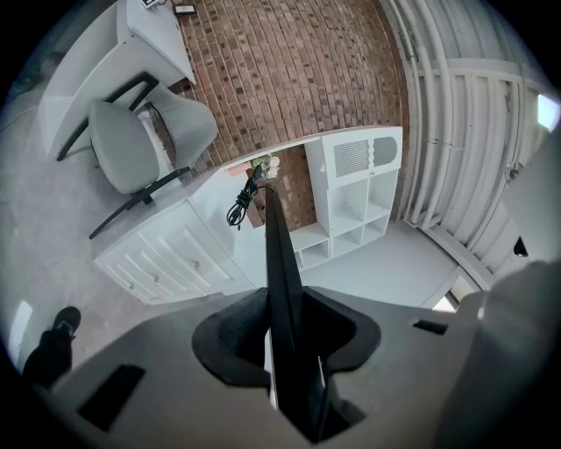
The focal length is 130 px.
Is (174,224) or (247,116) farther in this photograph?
(247,116)

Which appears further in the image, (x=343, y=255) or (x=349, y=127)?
(x=343, y=255)

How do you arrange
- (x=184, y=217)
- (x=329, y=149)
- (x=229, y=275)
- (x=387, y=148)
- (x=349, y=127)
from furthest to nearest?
(x=349, y=127)
(x=387, y=148)
(x=329, y=149)
(x=229, y=275)
(x=184, y=217)

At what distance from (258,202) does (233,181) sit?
0.710 feet

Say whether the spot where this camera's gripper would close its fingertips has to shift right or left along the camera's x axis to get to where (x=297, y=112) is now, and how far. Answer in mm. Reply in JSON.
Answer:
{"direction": "right", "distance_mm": 101}

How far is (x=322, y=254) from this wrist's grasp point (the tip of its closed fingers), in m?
1.19

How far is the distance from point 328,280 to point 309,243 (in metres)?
0.40

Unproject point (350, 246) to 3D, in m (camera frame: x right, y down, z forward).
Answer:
(0.669, 0.226, 1.197)

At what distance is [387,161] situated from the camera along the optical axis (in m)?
0.73

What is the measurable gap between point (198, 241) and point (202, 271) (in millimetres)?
146

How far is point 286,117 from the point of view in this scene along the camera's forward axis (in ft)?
2.44

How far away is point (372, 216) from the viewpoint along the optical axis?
1.04 m

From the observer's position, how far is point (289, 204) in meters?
1.12

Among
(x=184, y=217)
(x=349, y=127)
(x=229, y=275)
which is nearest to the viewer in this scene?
(x=184, y=217)

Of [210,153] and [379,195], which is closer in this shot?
[210,153]

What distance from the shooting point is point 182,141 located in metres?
0.57

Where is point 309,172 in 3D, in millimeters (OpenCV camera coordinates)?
(209, -380, 927)

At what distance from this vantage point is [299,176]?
3.285ft

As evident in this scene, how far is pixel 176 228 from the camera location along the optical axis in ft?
1.02

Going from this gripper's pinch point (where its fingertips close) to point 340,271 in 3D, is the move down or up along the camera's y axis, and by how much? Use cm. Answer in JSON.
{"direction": "down", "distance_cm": 38.3}

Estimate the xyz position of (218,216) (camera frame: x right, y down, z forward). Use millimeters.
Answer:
(-207, -25, 411)

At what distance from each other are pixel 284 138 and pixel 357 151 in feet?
1.58

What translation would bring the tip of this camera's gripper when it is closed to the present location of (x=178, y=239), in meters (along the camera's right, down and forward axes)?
(-0.311, -0.006, 0.221)

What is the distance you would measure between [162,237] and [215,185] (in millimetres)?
255

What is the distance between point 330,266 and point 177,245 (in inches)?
46.41

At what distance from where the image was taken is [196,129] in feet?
1.90

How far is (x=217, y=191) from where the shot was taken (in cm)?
46.6
